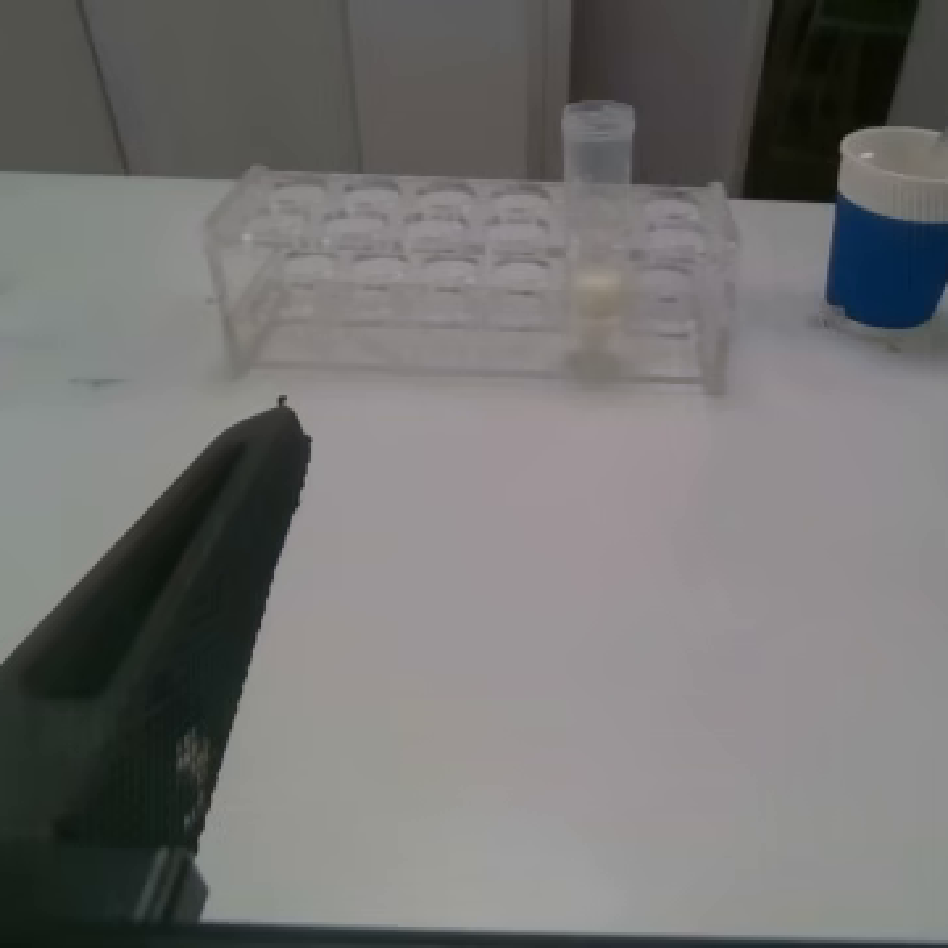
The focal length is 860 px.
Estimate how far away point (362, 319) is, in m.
0.404
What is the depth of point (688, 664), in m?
0.288
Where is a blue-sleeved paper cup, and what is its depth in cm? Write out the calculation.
Location: (909, 198)
Endpoints: (848, 319), (933, 132)
Size in the image = sqrt((933 - 848)^2 + (319 - 132)^2) = 205 px
True size ≈ 10.3 cm
Depth = focal length * true size / size in the image = 860 * 10.3 / 205 = 43.2 cm
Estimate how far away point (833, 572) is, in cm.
32.3
